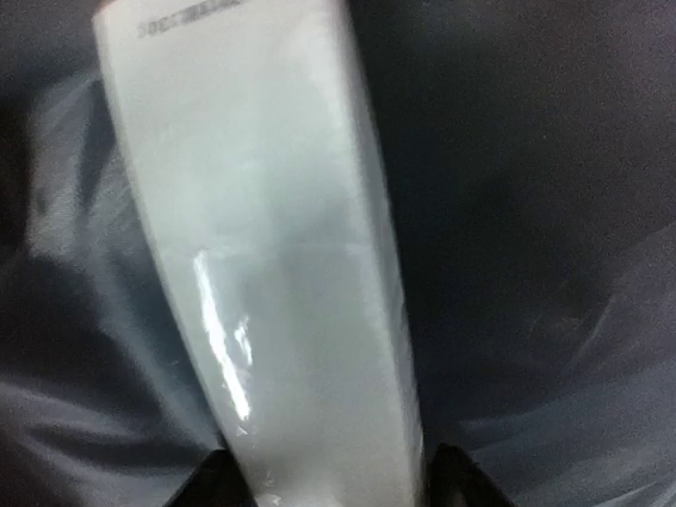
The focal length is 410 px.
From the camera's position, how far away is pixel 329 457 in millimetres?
77

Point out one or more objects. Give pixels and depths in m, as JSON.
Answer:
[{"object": "white tube", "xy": [273, 276], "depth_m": 0.066}]

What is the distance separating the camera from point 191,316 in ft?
0.23

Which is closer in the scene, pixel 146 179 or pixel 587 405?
pixel 146 179

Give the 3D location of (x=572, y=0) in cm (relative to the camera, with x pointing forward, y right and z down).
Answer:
(5.9, 4.5, -4.8)

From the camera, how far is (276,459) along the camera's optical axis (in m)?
0.08

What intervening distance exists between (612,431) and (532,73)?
13.3 centimetres

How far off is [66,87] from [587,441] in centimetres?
19.3

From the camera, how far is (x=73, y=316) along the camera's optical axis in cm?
9.6

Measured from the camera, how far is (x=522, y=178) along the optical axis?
8.0 cm

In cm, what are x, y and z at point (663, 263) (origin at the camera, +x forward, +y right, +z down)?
(8.9, 9.1, 0.2)

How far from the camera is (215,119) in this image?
0.06m

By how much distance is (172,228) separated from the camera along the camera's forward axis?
0.07 meters

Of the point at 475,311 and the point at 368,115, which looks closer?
the point at 368,115

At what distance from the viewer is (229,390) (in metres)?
0.07

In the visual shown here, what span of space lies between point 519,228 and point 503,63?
37mm

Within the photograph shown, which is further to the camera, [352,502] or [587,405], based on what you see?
[587,405]
